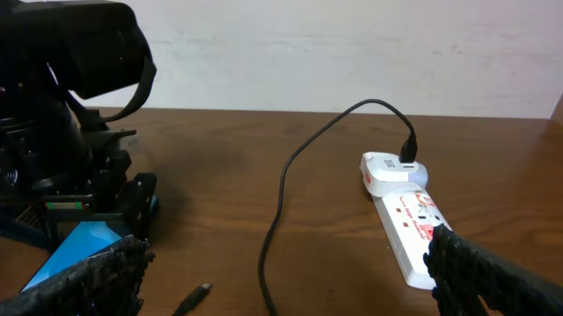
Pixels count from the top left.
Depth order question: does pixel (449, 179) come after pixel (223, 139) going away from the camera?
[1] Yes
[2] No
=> 2
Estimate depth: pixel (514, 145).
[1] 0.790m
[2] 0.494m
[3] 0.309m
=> 2
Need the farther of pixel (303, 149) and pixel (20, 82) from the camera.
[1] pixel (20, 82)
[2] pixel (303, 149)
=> 2
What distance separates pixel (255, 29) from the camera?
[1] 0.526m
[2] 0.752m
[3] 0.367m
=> 1
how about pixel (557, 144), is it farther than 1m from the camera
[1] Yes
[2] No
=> 2
